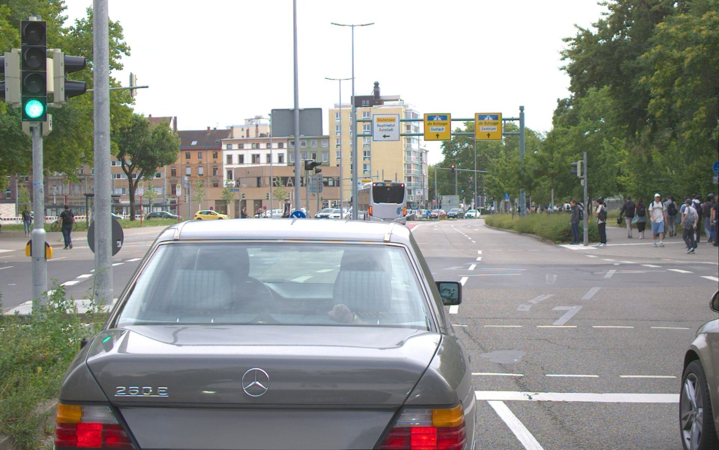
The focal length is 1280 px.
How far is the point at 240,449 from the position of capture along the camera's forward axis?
440cm

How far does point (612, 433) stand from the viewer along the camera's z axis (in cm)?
881

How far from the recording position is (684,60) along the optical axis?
53.1 meters

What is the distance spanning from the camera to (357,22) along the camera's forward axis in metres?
76.4

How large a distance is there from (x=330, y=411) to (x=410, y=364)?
331mm

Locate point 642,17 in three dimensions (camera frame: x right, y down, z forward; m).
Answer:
(15.22, -10.73, 68.49)

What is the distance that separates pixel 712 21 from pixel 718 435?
46191 millimetres

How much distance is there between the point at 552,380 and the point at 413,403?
23.5 ft

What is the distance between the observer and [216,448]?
4.46m

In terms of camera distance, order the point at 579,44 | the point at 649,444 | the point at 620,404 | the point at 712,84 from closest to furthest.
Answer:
the point at 649,444
the point at 620,404
the point at 712,84
the point at 579,44

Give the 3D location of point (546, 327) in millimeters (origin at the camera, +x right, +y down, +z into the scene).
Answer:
(2417, 1357, 16366)

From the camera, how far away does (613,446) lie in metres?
8.27

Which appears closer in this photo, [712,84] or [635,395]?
[635,395]

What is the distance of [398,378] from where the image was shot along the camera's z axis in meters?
4.47

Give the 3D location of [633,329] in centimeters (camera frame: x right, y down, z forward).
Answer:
(347, 136, 1611)

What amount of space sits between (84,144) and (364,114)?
16.5 m

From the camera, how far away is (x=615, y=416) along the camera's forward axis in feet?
31.0

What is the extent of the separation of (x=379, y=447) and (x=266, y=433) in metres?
0.40

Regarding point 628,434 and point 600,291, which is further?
point 600,291

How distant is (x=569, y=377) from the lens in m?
11.7

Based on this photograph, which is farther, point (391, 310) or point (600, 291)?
point (600, 291)

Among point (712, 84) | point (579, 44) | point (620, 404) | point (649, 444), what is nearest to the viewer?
point (649, 444)

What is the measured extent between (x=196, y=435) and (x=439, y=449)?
846mm
